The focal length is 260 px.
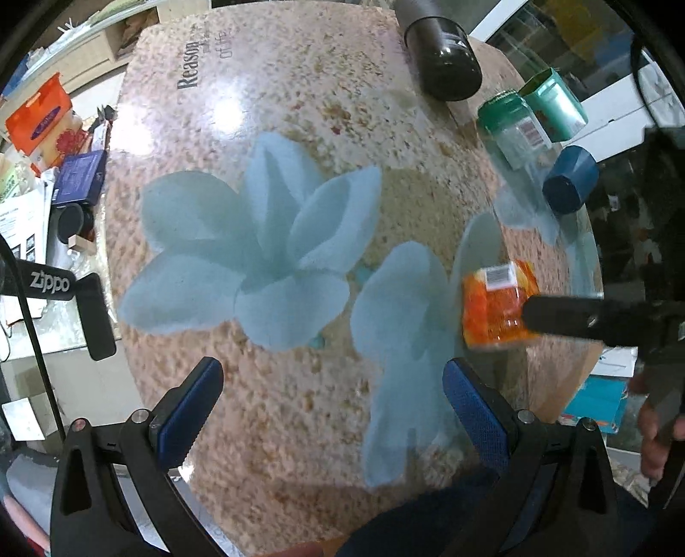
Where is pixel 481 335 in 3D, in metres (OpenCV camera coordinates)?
(0.098, 0.034, 0.157)

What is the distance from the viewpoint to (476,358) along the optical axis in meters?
0.195

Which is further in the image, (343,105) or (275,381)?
(343,105)

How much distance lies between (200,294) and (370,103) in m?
0.206

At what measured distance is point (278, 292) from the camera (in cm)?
16.0

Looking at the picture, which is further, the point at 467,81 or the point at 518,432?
the point at 467,81

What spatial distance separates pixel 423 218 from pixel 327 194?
0.251ft

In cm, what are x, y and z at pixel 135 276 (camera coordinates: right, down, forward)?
(-13.3, -0.5, 13.5)

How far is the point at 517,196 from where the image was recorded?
0.760 feet

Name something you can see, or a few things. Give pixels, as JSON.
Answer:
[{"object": "cup", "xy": [571, 180]}]

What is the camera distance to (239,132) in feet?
0.527

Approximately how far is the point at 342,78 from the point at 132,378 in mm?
296

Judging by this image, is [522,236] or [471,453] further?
[522,236]

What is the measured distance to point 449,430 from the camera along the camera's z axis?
0.184 metres

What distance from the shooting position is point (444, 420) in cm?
18.4

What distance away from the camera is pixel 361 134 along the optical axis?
0.185 m

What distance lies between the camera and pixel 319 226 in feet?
0.558

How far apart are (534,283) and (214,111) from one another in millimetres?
268
